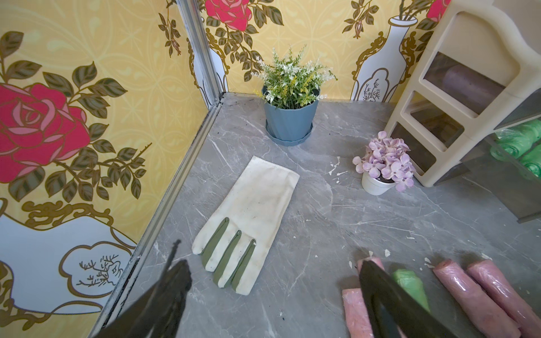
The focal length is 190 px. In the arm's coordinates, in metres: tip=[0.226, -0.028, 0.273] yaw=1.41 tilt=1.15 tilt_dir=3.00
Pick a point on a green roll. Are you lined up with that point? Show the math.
Green roll: pixel (404, 277)
Where the gripper would land, going straight down: (278, 308)
Gap right in the picture ≈ 0.196 m
Gap up in the picture ≈ 0.034 m
Picture right, in the arm's axes = (cos(yaw), sin(yaw)) = (cos(1.41), sin(1.41)) = (0.160, 0.987)
Picture up, in the arm's axes = (-sin(yaw), cos(yaw)) = (-0.987, 0.160)
Move = gap right × picture right + gap up × picture up = 0.196 × (0.160, 0.987) + 0.034 × (-0.987, 0.160) = (-0.002, 0.199) m
Target = tip + move = (0.226, -0.028) + (-0.002, 0.199) = (0.224, 0.171) m
Distance to move = √((-0.002)² + 0.199²) = 0.199 m
Lined up (within 0.02 m)? 0.199 ≥ 0.02, so no
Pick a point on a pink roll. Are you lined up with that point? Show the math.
Pink roll: pixel (487, 316)
Where the gripper would land, going straight down: (278, 308)
Gap right in the picture ≈ 0.291 m
Gap up in the picture ≈ -0.010 m
Picture right, in the arm's axes = (cos(yaw), sin(yaw)) = (cos(1.41), sin(1.41)) = (0.160, 0.987)
Picture up, in the arm's axes = (-sin(yaw), cos(yaw)) = (-0.987, 0.160)
Move = gap right × picture right + gap up × picture up = 0.291 × (0.160, 0.987) + (-0.010) × (-0.987, 0.160) = (0.056, 0.286) m
Target = tip + move = (0.226, -0.028) + (0.056, 0.286) = (0.282, 0.258) m
Distance to move = √(0.056² + 0.286²) = 0.291 m
Lined up (within 0.02 m)? 0.291 ≥ 0.02, so no
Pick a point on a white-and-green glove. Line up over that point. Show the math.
White-and-green glove: pixel (234, 240)
Where the gripper would land, going straight down: (278, 308)
Gap right in the picture ≈ -0.083 m
Gap up in the picture ≈ 0.099 m
Picture right, in the arm's axes = (cos(yaw), sin(yaw)) = (cos(1.41), sin(1.41)) = (0.160, 0.987)
Picture up, in the arm's axes = (-sin(yaw), cos(yaw)) = (-0.987, 0.160)
Move = gap right × picture right + gap up × picture up = -0.083 × (0.160, 0.987) + 0.099 × (-0.987, 0.160) = (-0.111, -0.066) m
Target = tip + move = (0.226, -0.028) + (-0.111, -0.066) = (0.115, -0.094) m
Distance to move = √((-0.111)² + (-0.066)²) = 0.129 m
Lined up to begin with (within 0.02 m)? 0.129 ≥ 0.02, so no
